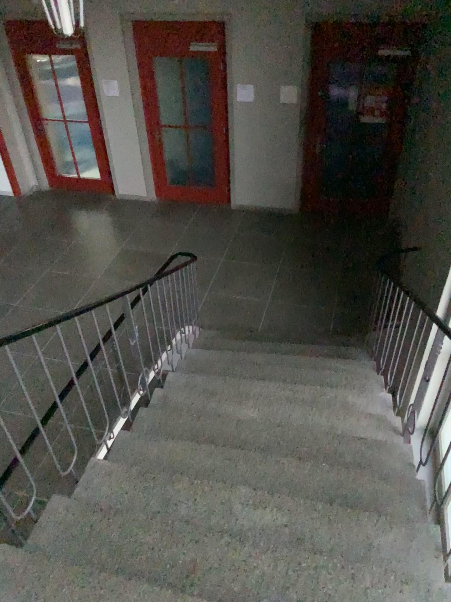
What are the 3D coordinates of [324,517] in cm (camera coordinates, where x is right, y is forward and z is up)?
(43, 215, -96)

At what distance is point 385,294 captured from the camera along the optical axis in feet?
14.0

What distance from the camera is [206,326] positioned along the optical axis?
4.88 metres

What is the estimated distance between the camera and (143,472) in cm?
241

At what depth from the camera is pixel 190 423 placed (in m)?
2.97

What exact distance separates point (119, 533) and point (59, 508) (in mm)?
301

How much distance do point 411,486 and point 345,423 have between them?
2.21 feet

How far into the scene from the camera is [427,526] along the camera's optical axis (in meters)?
2.19

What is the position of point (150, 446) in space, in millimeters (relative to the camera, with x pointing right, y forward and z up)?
(-397, 2660, -813)

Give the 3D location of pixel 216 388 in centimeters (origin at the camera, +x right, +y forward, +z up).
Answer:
(-6, 354, -66)

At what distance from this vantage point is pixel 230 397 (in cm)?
338

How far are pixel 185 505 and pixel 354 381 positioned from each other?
200cm

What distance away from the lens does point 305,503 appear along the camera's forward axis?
224 cm

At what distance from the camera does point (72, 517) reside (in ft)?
6.64

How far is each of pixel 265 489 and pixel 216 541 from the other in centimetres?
43

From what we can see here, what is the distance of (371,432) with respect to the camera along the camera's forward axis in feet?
9.75

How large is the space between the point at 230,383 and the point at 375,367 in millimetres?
1277
